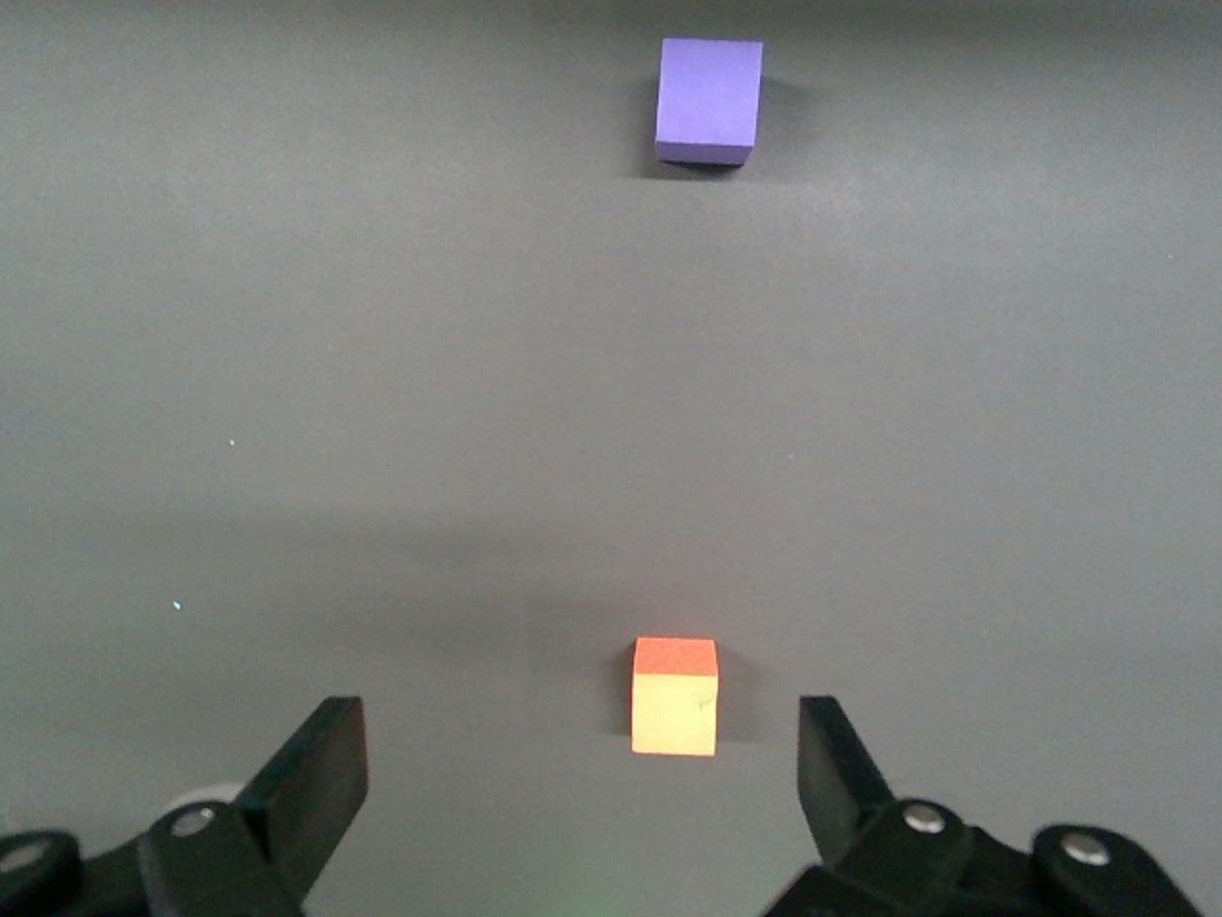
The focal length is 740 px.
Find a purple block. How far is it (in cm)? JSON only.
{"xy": [707, 100], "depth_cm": 44.8}
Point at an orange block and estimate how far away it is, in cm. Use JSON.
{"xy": [673, 698], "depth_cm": 52.3}
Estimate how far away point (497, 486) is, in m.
0.56
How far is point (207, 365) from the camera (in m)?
0.56
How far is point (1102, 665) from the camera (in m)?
0.55
